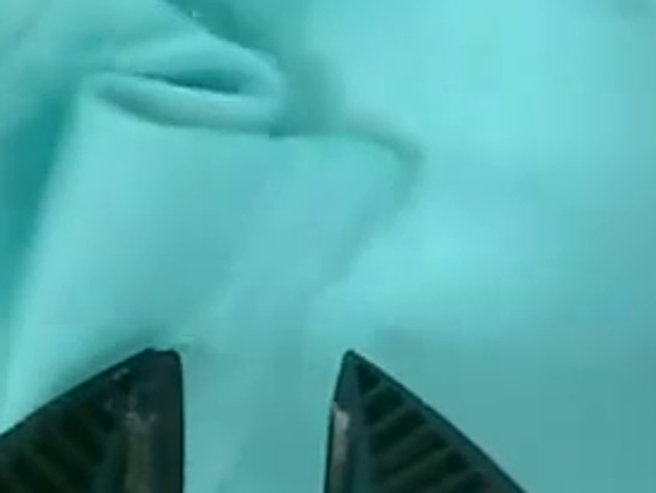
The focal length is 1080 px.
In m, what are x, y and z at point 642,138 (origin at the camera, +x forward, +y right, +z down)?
(0.136, 0.038, -0.013)

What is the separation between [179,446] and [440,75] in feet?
0.176

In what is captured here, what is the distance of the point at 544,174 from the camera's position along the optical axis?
13.6 centimetres

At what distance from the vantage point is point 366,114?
0.130 metres

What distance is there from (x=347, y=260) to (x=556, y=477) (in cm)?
4.4

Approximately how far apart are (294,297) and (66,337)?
1.14 inches

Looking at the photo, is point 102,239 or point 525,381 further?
point 525,381

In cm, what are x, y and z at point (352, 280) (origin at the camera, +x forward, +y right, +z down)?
(13.8, 0.3, 0.4)

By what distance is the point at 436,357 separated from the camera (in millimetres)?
143

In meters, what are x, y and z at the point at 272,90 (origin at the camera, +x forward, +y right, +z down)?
(0.125, -0.006, -0.018)

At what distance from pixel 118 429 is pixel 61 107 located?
3.7 cm

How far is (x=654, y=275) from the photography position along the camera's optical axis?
0.467 ft

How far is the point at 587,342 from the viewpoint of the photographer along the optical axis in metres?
0.145

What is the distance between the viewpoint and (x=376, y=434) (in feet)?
0.390

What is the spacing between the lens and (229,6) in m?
0.124

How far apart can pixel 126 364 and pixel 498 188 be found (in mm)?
50

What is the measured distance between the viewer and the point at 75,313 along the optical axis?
0.129 metres

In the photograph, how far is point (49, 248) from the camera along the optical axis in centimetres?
12.5

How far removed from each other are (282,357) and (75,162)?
3.8 centimetres
